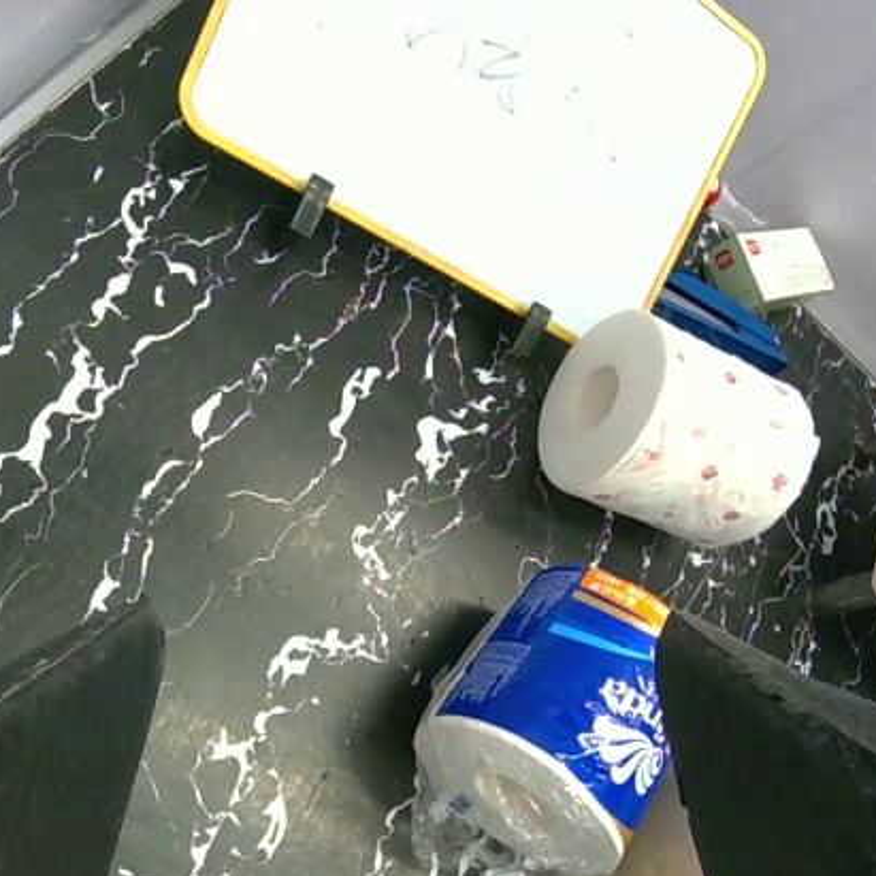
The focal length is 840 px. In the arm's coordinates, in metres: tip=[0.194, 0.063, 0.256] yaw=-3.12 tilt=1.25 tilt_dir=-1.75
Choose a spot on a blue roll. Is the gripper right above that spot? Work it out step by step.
Blue roll: at (546, 727)
Where the gripper would land: (110, 719)
Offset right in the image ≈ 0.152 m
Offset up in the image ≈ -0.003 m
Image right, in the arm's axes = (cos(yaw), sin(yaw)) = (cos(-3.12), sin(-3.12)) = (-1.000, -0.022)
Image up, in the arm's axes = (-sin(yaw), cos(yaw)) = (0.022, -1.000)
Move = offset right × image right + offset up × image up = 0.152 × (-1.000, -0.022) + (-0.003) × (0.022, -1.000) = (-0.152, 0.000) m
Goal = tip + move = (0.194, 0.063) + (-0.152, 0.000) = (0.042, 0.063) m
Distance to move = √((-0.152)² + 0.000²) = 0.152 m
Lined up (within 0.02 m)? 0.152 ≥ 0.02, so no
